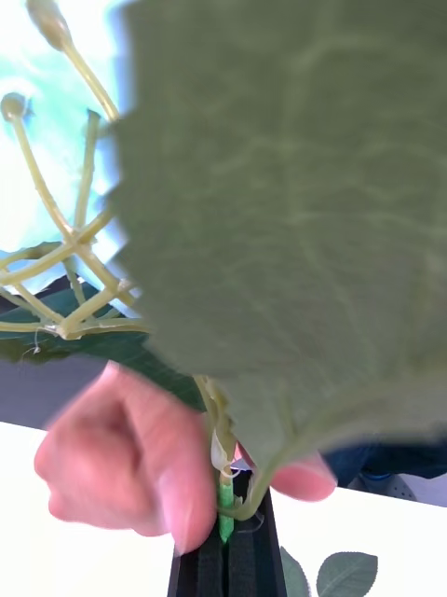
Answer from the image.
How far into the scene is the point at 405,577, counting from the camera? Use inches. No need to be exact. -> 14in
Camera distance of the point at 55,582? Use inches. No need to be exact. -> 15in
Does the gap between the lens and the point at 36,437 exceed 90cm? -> Nope
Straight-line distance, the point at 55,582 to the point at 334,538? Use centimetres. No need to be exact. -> 29cm
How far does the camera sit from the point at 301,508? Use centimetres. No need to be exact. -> 41cm
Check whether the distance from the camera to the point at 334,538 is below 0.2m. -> Nope
